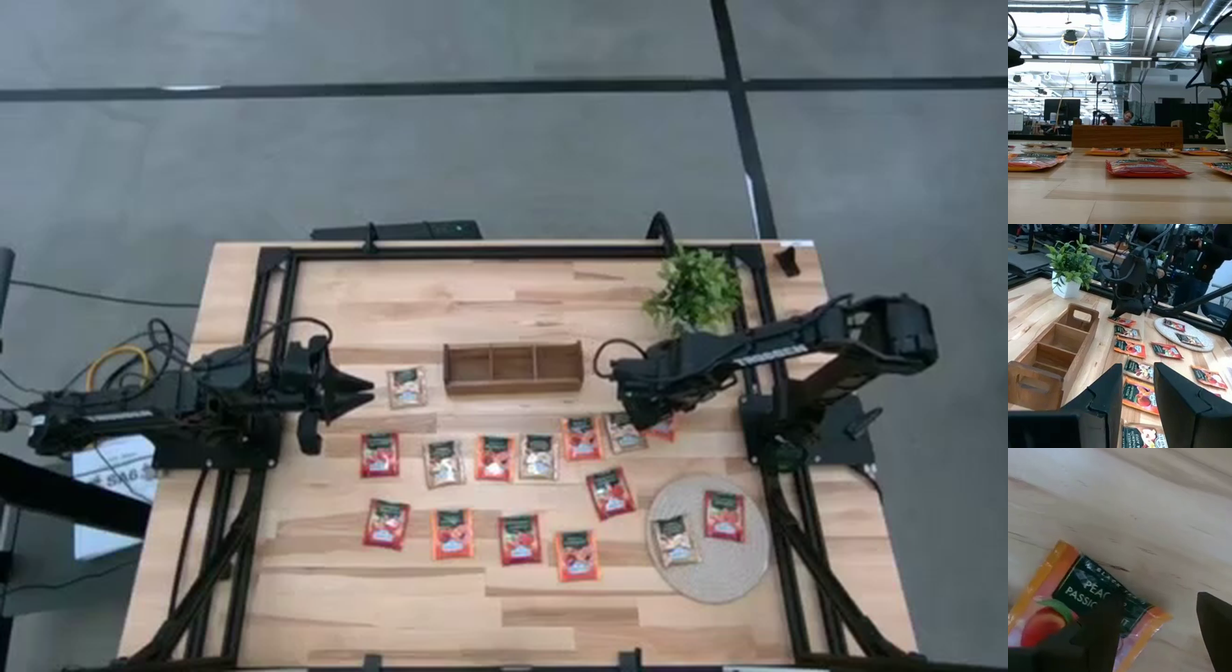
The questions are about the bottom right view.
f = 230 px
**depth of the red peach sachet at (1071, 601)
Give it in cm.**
10.2 centimeters.

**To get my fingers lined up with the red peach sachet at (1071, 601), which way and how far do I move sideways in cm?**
Left: 4.1 centimeters.

